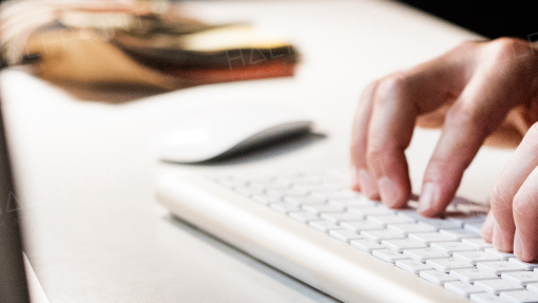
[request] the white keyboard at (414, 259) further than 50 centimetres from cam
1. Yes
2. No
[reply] 1.
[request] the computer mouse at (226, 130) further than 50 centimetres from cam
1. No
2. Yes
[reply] 2.
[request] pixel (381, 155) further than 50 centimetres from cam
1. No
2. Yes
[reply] 2.
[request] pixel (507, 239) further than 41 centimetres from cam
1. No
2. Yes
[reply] 2.
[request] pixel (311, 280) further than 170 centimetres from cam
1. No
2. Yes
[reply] 1.
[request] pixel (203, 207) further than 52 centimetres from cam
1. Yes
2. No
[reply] 1.
